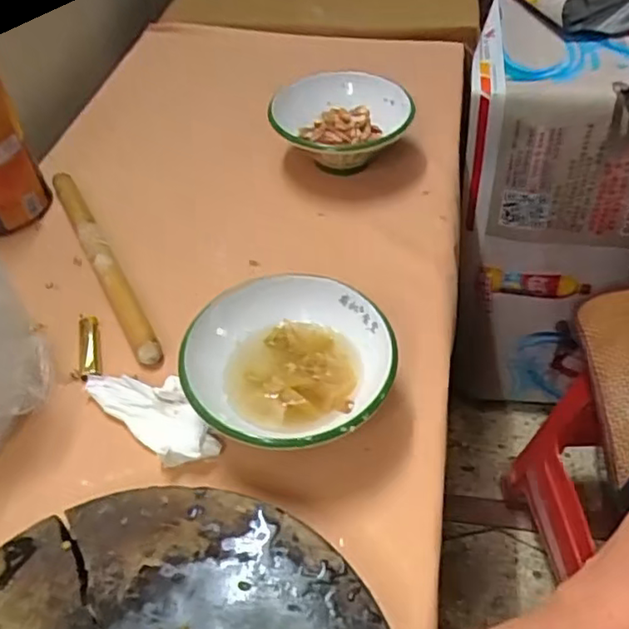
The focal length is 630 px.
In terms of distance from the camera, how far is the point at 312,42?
1180 mm

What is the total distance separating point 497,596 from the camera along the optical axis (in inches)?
44.42

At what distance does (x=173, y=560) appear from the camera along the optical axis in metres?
0.473

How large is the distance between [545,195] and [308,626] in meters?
0.776

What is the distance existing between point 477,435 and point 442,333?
75.9 cm

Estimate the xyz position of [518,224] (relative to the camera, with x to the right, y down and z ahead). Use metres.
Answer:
(0.335, -0.148, 1.033)

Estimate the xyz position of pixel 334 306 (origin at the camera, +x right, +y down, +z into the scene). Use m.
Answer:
(0.020, -0.008, 0.612)

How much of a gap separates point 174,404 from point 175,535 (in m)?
0.143

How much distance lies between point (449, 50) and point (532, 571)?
96.4cm

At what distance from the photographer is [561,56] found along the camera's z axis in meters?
1.066

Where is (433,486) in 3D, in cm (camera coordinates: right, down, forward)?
(10.7, 15.5, 56.8)

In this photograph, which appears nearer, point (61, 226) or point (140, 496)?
point (140, 496)

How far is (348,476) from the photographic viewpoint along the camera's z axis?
1.835 feet

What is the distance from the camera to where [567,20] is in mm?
1017

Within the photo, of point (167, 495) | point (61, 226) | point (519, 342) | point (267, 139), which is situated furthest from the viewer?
point (519, 342)

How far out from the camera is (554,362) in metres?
1.250

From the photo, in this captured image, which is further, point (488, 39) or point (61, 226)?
point (488, 39)

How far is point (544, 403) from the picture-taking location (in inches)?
53.08

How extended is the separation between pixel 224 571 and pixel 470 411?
0.991 m

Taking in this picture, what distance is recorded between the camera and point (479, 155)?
1.043m

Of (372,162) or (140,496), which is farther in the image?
(372,162)

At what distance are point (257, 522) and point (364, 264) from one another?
1.439 feet

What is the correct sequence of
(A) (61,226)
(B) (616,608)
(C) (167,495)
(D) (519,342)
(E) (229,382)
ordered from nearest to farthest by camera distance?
(B) (616,608) < (C) (167,495) < (E) (229,382) < (A) (61,226) < (D) (519,342)
